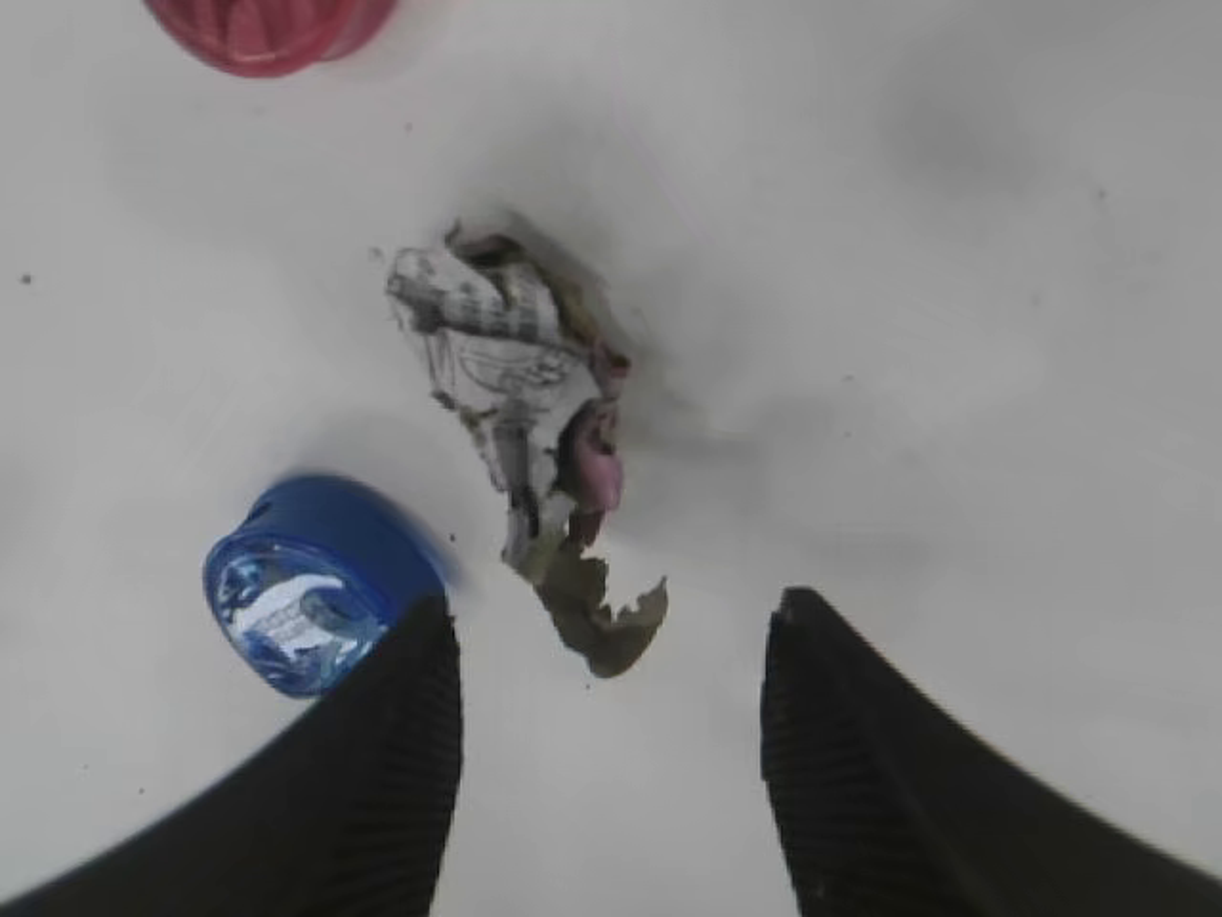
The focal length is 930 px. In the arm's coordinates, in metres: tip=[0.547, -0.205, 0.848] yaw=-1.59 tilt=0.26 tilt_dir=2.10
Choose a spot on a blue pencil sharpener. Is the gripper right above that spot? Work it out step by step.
Blue pencil sharpener: at (325, 568)
Going straight down, the gripper lands at: (664, 420)
Offset right in the picture ≈ -0.057 m
Offset up in the picture ≈ -0.027 m
Picture right, in the arm's axes = (cos(yaw), sin(yaw)) = (cos(-1.59), sin(-1.59)) = (-0.019, -1.000)
Picture up, in the arm's axes = (-sin(yaw), cos(yaw)) = (1.000, -0.019)
Move = offset right · picture right + offset up · picture up = -0.057 · (-0.019, -1.000) + (-0.027) · (1.000, -0.019) = (-0.026, 0.058) m
New position = tip + move = (0.547, -0.205) + (-0.026, 0.058) = (0.521, -0.147) m
Length of the move = √((-0.026)² + 0.058²) = 0.064 m
Lined up (within 0.02 m)? 0.064 ≥ 0.02, so no
